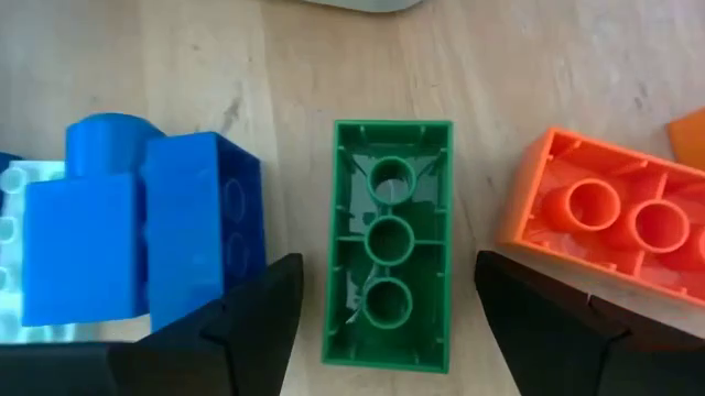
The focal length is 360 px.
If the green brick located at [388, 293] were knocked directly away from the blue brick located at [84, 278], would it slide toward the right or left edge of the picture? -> right
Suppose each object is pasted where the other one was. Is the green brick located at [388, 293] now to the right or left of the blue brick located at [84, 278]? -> left
